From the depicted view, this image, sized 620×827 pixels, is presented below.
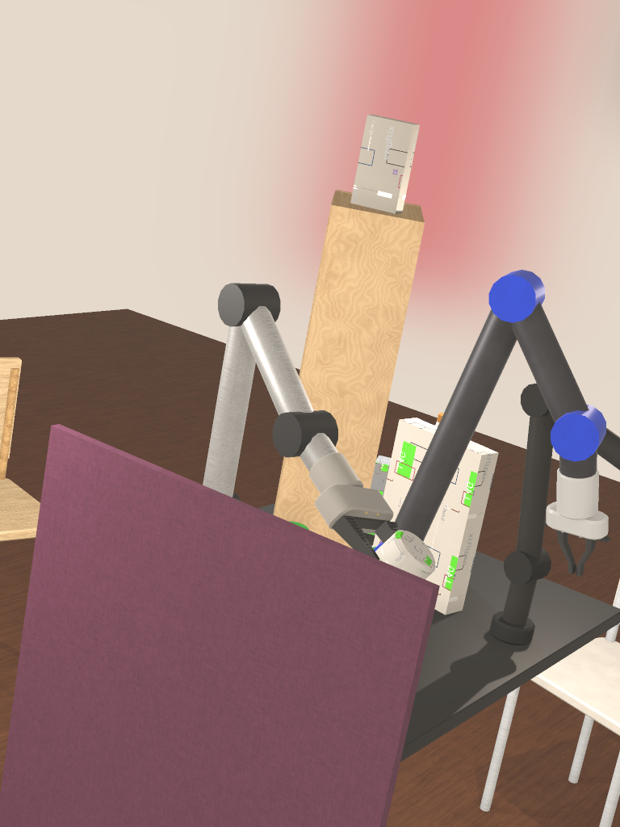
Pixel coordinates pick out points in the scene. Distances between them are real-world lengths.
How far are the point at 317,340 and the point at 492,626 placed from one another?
63.4 centimetres

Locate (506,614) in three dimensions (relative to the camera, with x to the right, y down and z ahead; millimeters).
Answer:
(368, 376, 2579)

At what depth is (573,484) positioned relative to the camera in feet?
7.45

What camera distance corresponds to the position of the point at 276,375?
2341mm

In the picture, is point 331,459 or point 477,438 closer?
point 331,459

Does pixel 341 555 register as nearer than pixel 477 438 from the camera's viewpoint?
Yes

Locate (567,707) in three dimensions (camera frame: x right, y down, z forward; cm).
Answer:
(84.8, 96.8, 454.0)

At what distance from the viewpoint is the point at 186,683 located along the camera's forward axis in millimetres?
2307

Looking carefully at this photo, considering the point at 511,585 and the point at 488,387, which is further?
the point at 511,585

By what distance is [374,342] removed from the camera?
103.71 inches

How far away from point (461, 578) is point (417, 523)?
27.2 cm

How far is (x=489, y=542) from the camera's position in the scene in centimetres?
595.7

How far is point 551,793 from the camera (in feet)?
13.05

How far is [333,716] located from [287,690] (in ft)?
0.29

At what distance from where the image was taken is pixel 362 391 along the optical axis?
8.729 feet

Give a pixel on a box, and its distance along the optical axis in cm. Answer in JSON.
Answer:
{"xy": [384, 164], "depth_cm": 261.0}

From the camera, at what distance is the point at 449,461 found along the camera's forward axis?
238.4 cm

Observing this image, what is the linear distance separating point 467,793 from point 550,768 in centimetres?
35.5
